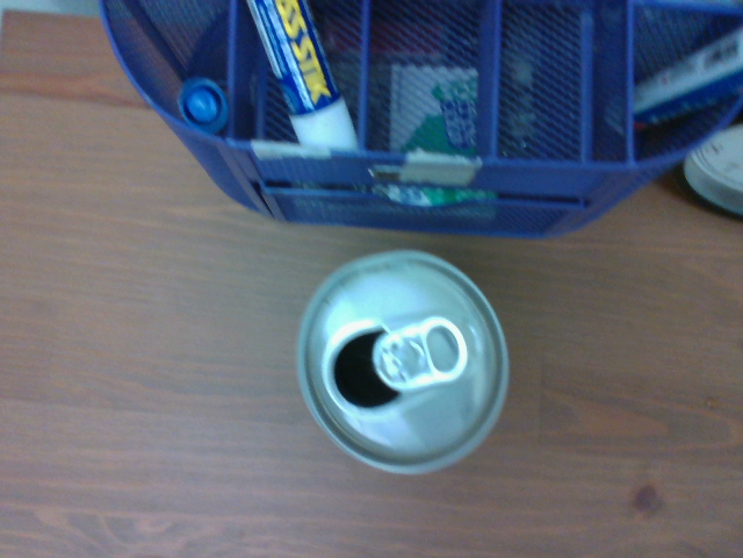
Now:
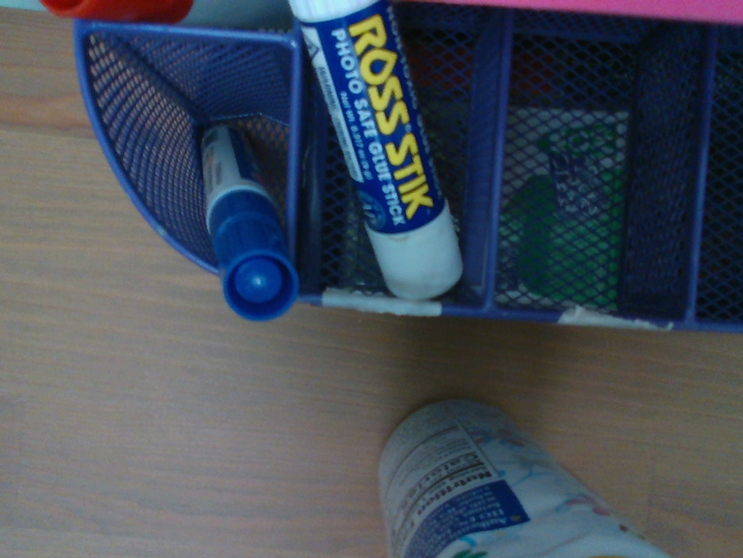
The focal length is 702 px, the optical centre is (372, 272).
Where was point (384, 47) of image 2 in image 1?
out of view
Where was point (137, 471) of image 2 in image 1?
[140, 358]
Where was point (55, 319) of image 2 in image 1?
[81, 241]
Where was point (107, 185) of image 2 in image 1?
[123, 141]
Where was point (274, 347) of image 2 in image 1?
[247, 261]
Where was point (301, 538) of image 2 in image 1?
[267, 411]
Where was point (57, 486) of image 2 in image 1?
[77, 370]
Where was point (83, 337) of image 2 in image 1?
[101, 255]
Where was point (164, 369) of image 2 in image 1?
[162, 278]
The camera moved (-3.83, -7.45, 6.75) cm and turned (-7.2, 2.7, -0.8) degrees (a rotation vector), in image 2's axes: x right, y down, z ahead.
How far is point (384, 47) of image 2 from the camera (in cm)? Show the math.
In image 1: out of view, so can't triangulate
Depth by eye: about 14.3 cm
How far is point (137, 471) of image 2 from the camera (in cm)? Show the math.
In image 1: (140, 358)
Lens distortion: small
With the camera's turn undone = (140, 358) rotated by (7.2, -2.7, 0.8) degrees = (104, 267)
Disparity in y = 267 - 471 = -204 px
Pixels from centre = 267 - 272 = -5 px
Depth = (focal length * move down - pixels from centre * move ahead) / disparity = (702 * (-7.45) - (-5) * 6.75) / (-204) = (-5229.9 - (-33.75)) / (-204) = -5196.15 / (-204) = 25.5 cm
